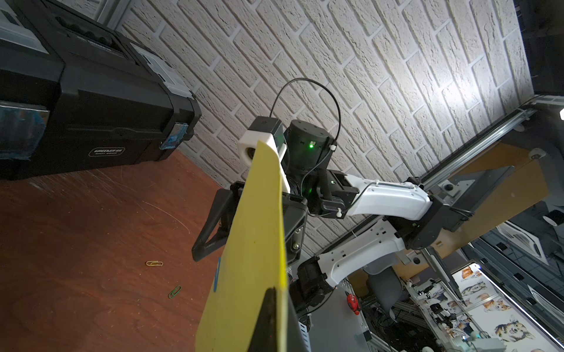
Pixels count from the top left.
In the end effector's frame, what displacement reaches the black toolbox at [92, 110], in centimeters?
25.4cm to the left, 4.7cm up and 22.2cm forward
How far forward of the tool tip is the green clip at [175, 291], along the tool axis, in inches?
Around 6.5in
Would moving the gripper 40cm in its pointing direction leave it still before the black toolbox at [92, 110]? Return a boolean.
False
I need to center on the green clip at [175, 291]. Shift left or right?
Left
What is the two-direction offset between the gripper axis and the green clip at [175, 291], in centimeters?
17.8cm to the left and 22.7cm down
